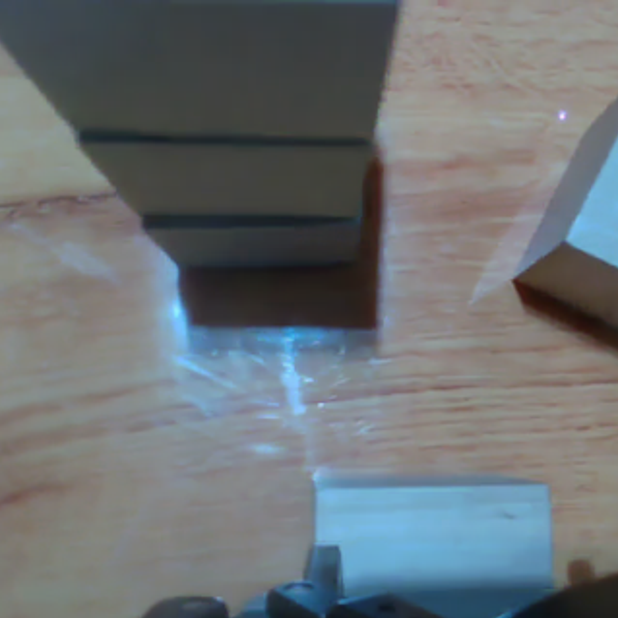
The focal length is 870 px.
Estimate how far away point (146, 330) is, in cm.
28.4
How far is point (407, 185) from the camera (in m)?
0.291
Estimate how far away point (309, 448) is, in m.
0.282
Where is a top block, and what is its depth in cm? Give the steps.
Position in the image: (258, 68)
Endpoints: (24, 69), (384, 69)
Apparent size = 384 − 24 = 360 px
Physical size ≈ 5.5 cm
Depth = focal length × physical size / apparent size = 870 × 5.5 / 360 = 13.3 cm
